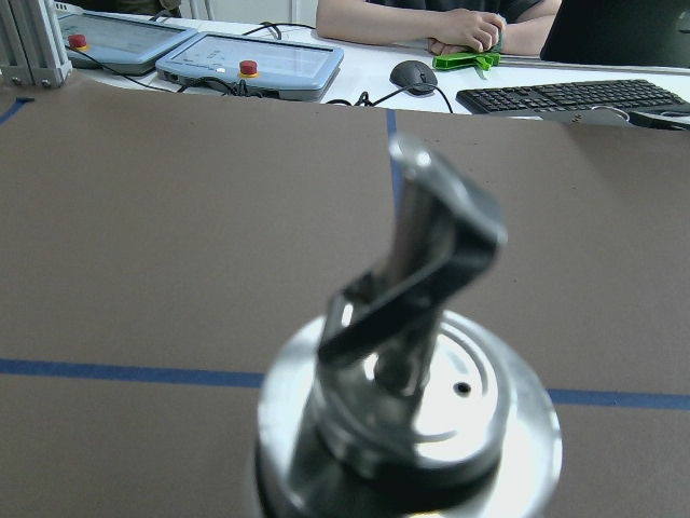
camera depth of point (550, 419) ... 8.8cm
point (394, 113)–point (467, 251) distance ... 55.0cm
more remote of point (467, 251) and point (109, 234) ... Point (109, 234)
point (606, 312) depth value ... 34.9cm
